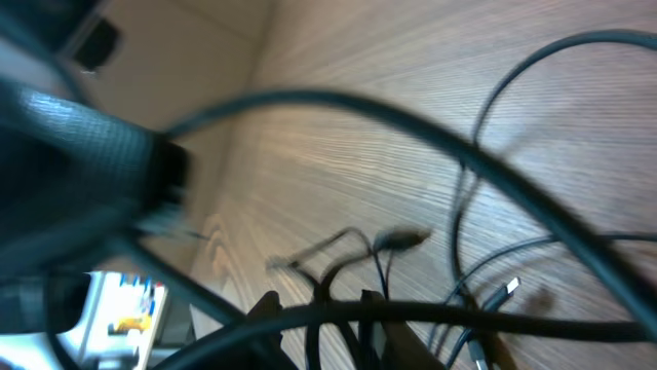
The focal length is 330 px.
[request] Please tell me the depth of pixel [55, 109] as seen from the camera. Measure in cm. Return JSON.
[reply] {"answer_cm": 6.8}
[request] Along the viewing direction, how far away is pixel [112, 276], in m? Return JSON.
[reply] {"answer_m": 2.002}
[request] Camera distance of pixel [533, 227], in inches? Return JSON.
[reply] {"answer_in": 6.8}
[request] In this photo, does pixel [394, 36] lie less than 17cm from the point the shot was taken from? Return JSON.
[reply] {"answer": false}
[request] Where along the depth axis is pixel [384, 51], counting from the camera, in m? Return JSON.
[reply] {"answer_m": 0.341}
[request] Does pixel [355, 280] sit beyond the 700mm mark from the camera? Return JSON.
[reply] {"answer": false}
